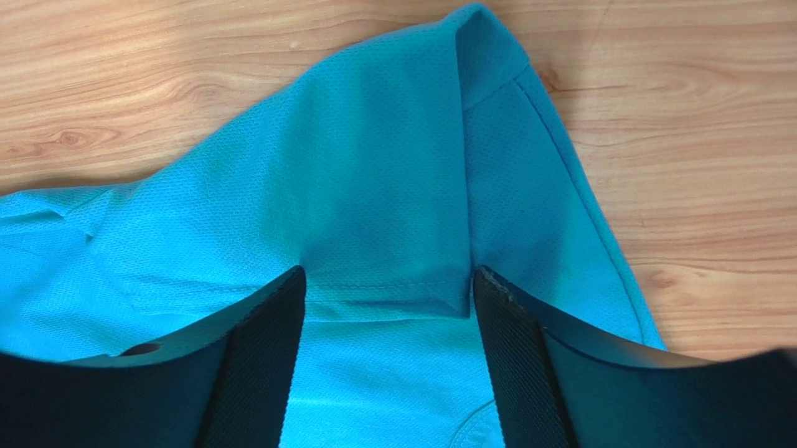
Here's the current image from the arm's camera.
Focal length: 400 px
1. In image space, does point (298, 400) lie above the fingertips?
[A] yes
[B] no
B
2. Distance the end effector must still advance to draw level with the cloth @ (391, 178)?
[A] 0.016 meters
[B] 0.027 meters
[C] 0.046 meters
A
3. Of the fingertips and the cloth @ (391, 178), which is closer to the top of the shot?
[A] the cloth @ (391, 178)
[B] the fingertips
A
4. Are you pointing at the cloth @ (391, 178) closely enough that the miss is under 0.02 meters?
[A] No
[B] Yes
A
